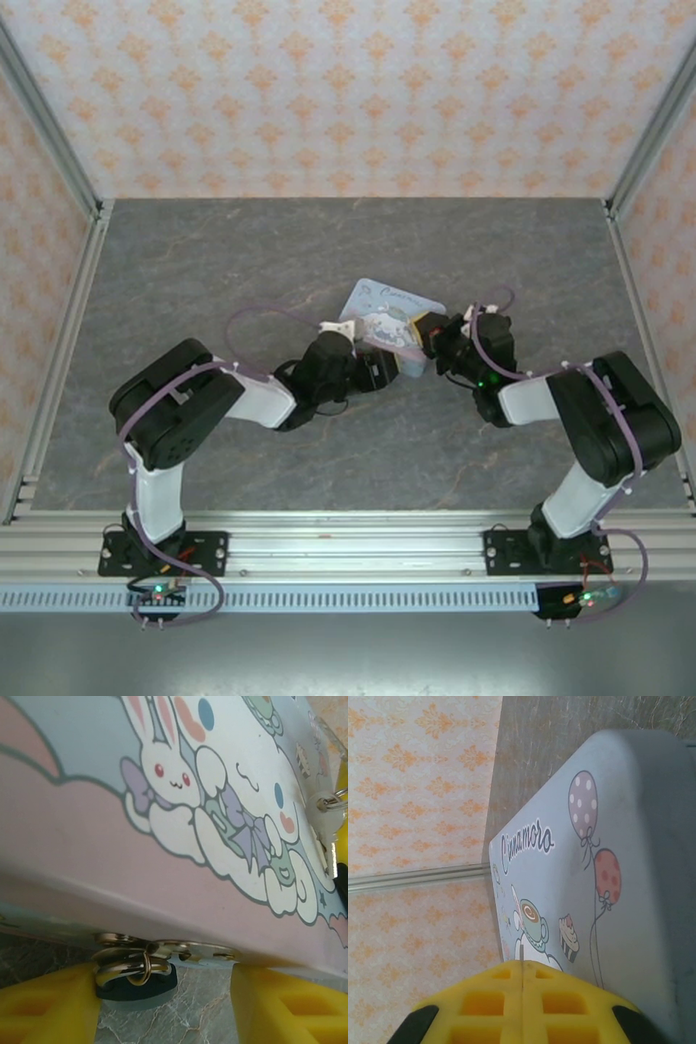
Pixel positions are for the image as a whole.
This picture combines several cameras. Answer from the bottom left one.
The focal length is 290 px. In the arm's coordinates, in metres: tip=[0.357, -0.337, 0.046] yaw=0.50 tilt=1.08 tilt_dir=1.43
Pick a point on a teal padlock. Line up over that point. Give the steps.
Teal padlock: at (136, 984)
Spot straight below the gripper: (166, 976)
Error right in the image ≈ -0.019 m
Error up in the image ≈ -0.001 m
Image right, in the arm's axes = (cos(yaw), sin(yaw)) = (cos(0.50), sin(0.50)) = (0.878, 0.479)
Image up, in the arm's axes = (-sin(yaw), cos(yaw)) = (-0.479, 0.878)
Move = error right × image right + error up × image up = -0.019 × (0.878, 0.479) + (-0.001) × (-0.479, 0.878) = (-0.016, -0.010) m
Goal = tip + move = (0.357, -0.337) + (-0.016, -0.010) = (0.341, -0.347) m
Distance to move = √((-0.016)² + (-0.010)²) = 0.019 m
Lined up already (within 0.02 m)? 0.019 < 0.02, so yes
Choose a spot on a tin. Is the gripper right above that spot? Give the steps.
Tin: at (43, 826)
Spot straight below the gripper: (166, 976)
Error right in the image ≈ -0.060 m
Error up in the image ≈ 0.020 m
Image right, in the arm's axes = (cos(yaw), sin(yaw)) = (cos(0.50), sin(0.50)) = (0.878, 0.479)
Image up, in the arm's axes = (-sin(yaw), cos(yaw)) = (-0.479, 0.878)
Move = error right × image right + error up × image up = -0.060 × (0.878, 0.479) + 0.020 × (-0.479, 0.878) = (-0.062, -0.011) m
Goal = tip + move = (0.357, -0.337) + (-0.062, -0.011) = (0.295, -0.348) m
Distance to move = √((-0.062)² + (-0.011)²) = 0.063 m
Lined up (within 0.02 m)? 0.063 ≥ 0.02, so no
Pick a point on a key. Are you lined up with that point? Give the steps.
Key: at (330, 821)
Spot straight below the gripper: (166, 976)
Error right in the image ≈ 0.026 m
Error up in the image ≈ 0.048 m
Image right, in the arm's axes = (cos(yaw), sin(yaw)) = (cos(0.50), sin(0.50)) = (0.878, 0.479)
Image up, in the arm's axes = (-sin(yaw), cos(yaw)) = (-0.479, 0.878)
Move = error right × image right + error up × image up = 0.026 × (0.878, 0.479) + 0.048 × (-0.479, 0.878) = (0.000, 0.055) m
Goal = tip + move = (0.357, -0.337) + (0.000, 0.055) = (0.357, -0.282) m
Distance to move = √(0.000² + 0.055²) = 0.055 m
Lined up (within 0.02 m)? 0.055 ≥ 0.02, so no
